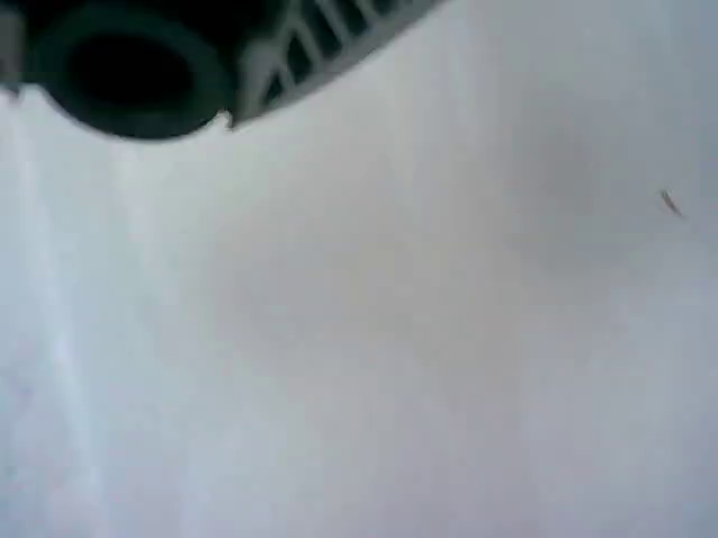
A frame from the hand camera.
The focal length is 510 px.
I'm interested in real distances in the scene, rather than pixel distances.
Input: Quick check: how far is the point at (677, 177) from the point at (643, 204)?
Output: 0.016 metres
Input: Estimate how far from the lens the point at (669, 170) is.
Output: 0.195 metres
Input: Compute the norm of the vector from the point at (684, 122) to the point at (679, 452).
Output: 0.128 metres
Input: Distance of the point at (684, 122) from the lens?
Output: 0.193 metres
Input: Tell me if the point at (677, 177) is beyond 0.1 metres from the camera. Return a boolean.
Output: true
